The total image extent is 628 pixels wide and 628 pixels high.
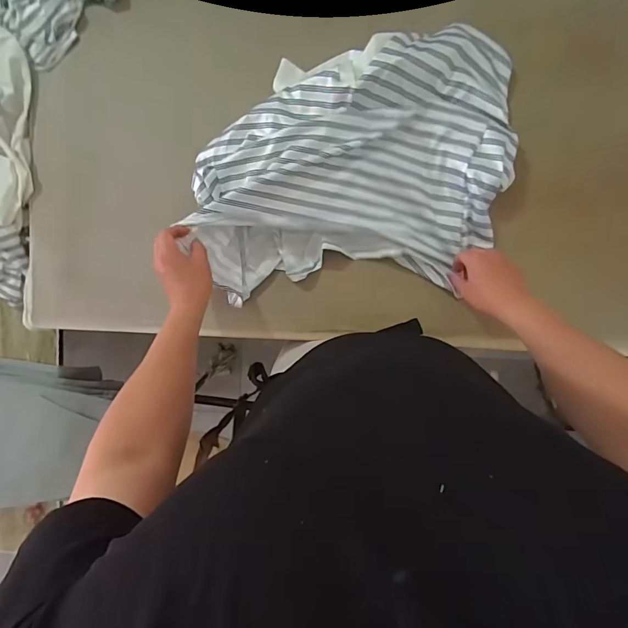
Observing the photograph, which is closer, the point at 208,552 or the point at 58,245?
the point at 208,552

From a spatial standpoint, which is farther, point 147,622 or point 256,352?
point 256,352

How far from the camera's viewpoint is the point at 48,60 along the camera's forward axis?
2.334ft

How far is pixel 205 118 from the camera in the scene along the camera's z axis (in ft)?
2.81

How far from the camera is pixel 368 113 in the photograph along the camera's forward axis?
646mm

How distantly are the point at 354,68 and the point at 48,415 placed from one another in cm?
88.7

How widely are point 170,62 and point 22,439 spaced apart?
0.80m

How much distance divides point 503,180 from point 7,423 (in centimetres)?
99.3

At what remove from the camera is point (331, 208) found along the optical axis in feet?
2.14

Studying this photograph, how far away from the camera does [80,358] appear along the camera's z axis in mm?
908

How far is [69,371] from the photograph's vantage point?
0.88 metres

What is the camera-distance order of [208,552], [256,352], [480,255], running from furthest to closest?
1. [256,352]
2. [480,255]
3. [208,552]

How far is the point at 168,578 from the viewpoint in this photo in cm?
18.2

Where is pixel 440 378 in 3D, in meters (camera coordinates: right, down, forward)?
(0.124, 0.063, 0.393)

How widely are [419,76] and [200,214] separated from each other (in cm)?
40.7

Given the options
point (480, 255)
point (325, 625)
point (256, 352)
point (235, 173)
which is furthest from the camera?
point (256, 352)

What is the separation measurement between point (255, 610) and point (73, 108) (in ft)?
2.89

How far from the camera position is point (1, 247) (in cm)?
76.7

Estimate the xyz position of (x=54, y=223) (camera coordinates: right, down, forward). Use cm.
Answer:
(-46.2, -16.1, 71.5)

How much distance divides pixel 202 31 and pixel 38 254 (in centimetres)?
52.7

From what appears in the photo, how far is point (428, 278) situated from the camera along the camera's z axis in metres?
0.67

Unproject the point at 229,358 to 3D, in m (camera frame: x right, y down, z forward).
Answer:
(-0.315, 0.166, 1.490)

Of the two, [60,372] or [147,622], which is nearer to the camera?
[147,622]
